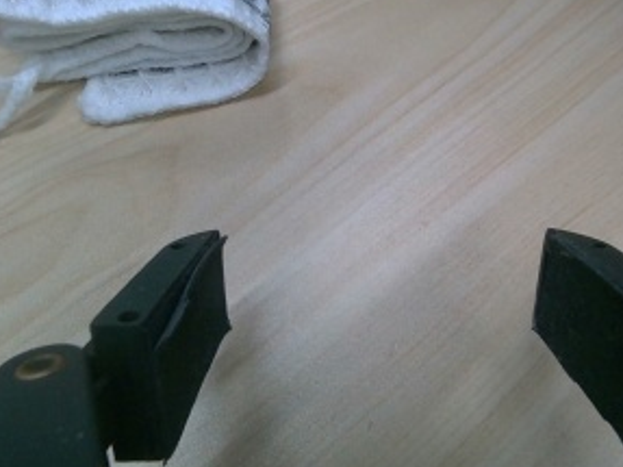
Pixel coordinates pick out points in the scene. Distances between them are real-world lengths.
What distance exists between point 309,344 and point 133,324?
5.9cm

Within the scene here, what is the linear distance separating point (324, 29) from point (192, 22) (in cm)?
4.8

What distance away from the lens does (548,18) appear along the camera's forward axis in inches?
6.35

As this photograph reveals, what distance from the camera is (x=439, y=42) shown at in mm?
157

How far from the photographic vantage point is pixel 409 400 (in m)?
0.111

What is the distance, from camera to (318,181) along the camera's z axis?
136 millimetres

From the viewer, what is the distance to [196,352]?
0.080m

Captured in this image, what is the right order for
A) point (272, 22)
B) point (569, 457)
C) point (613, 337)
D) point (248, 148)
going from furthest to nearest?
point (272, 22) → point (248, 148) → point (569, 457) → point (613, 337)

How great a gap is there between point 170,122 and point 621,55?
151mm

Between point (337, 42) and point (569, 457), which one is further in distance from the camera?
point (337, 42)

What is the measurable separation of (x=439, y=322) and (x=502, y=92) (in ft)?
0.261

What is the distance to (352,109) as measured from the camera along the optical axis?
0.479 feet

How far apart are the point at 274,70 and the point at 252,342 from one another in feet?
0.285

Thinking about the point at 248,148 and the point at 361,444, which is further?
the point at 248,148

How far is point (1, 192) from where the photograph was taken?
0.445ft

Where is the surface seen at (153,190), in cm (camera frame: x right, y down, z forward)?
(-4.5, -1.2, 13.5)

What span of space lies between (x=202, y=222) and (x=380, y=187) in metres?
0.051

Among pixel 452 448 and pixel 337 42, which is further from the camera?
pixel 337 42

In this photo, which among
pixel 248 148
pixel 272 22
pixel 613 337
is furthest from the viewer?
pixel 272 22

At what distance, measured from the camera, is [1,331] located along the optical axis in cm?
12.0

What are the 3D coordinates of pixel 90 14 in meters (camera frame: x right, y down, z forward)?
(-0.061, -0.061, 0.132)

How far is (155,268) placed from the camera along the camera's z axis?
3.19 inches

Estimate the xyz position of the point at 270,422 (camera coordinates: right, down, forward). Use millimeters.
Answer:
(-9, 44, 110)
